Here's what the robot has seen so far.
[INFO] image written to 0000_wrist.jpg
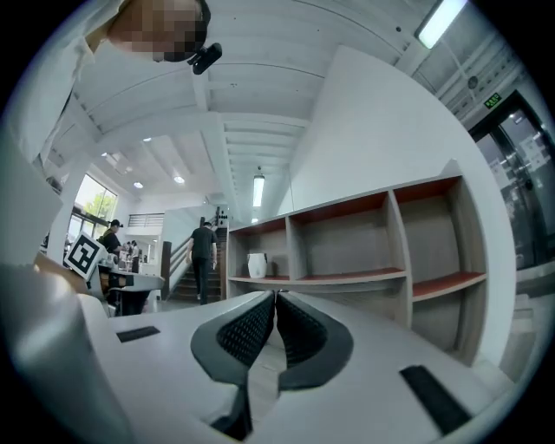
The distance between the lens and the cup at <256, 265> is 18.6 inches.
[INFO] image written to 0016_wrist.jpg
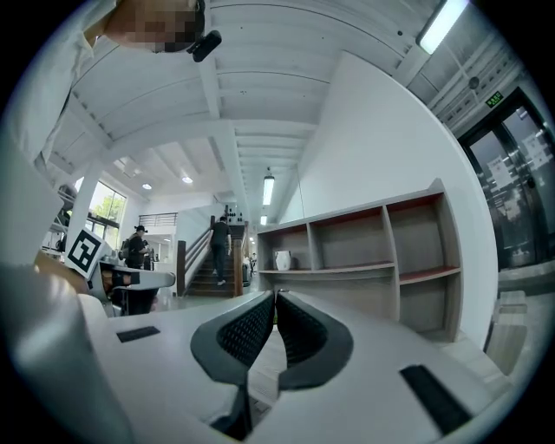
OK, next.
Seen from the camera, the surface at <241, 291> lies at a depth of 105.4 inches.
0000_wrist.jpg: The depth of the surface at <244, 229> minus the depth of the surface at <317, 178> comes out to -30.6 inches.
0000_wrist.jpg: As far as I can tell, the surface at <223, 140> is 64.1 inches from the camera.
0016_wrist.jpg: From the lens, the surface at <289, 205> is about 130.8 inches away.
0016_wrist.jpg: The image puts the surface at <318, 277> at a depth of 24.0 inches.
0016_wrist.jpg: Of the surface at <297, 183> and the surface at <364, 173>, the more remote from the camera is the surface at <297, 183>.
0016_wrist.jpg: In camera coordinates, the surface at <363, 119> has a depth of 28.6 inches.
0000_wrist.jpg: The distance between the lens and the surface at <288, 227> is 16.5 inches.
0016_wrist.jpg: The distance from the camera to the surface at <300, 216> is 95.8 inches.
